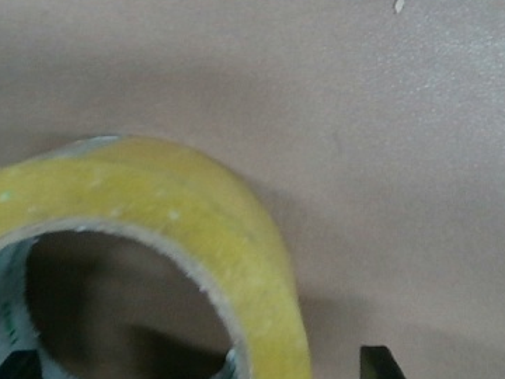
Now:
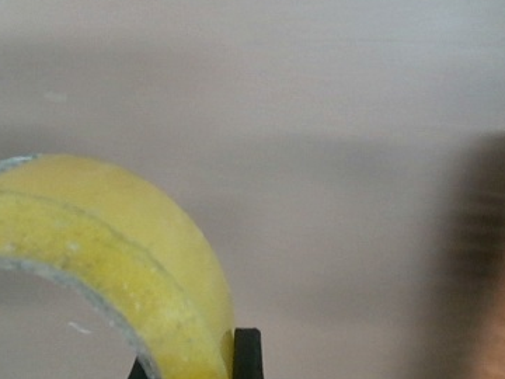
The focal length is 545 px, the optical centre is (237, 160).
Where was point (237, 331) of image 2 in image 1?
on the gripper
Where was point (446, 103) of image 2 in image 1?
out of view
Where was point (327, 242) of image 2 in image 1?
out of view
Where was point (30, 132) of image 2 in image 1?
[357, 69]
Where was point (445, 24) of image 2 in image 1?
out of view
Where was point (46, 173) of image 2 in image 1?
moved
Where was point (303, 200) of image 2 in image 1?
out of view
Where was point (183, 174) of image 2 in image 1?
out of view
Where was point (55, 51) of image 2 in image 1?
out of view
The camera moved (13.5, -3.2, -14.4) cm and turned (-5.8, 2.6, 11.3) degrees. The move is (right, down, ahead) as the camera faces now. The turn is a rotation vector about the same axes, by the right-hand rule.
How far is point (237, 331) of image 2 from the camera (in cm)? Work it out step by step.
Match in image 1: it moves with the camera, so can't triangulate
Estimated depth: about 15.5 cm
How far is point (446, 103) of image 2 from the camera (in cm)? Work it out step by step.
Match in image 1: out of view, so can't triangulate
Estimated depth: about 30.5 cm
